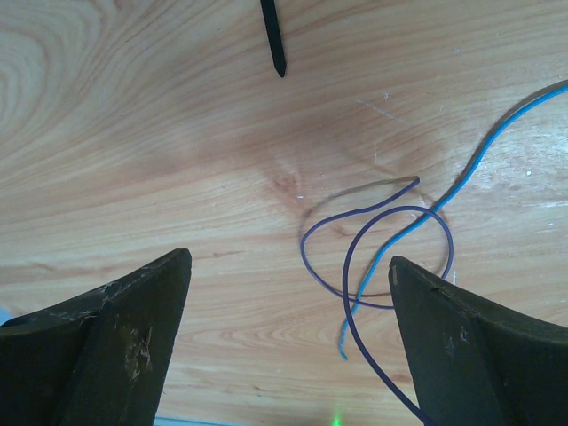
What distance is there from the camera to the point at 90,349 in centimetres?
7.8

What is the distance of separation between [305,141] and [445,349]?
0.091 metres

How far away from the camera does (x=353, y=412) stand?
29.8 cm

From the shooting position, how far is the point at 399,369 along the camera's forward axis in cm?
23.8

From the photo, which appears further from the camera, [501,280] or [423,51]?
[501,280]

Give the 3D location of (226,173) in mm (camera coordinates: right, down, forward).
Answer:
(-30, -20, 164)

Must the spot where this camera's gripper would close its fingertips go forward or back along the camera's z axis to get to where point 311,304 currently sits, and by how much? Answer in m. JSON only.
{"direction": "forward", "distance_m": 0.064}

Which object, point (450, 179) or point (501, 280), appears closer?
point (450, 179)

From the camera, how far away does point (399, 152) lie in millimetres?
138

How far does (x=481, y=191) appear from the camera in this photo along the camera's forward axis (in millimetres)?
141

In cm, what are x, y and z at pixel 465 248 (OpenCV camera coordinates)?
(8.2, 1.5, 16.1)

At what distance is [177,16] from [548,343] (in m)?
0.142

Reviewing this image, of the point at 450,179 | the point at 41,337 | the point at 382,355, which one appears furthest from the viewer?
the point at 382,355

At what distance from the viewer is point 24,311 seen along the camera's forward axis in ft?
1.041

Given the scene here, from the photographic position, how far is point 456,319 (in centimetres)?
8.8

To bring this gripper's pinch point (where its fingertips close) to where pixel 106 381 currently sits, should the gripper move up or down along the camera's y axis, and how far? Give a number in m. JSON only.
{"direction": "down", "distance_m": 0.022}

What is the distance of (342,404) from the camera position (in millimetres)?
293

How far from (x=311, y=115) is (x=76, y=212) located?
159mm

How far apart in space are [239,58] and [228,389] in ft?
0.982

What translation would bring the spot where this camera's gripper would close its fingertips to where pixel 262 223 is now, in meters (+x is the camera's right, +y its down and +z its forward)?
(-0.013, -0.015, 0.030)

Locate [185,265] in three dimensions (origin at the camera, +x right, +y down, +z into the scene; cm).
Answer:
(-4.4, 2.1, 14.6)

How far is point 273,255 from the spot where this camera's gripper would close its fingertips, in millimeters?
44

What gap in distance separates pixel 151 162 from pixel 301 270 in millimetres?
97

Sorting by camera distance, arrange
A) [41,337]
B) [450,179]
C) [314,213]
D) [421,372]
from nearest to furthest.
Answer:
[41,337], [421,372], [450,179], [314,213]

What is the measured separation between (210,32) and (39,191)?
0.151 m

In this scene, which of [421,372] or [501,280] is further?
[501,280]

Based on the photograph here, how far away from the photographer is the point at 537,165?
0.129 metres
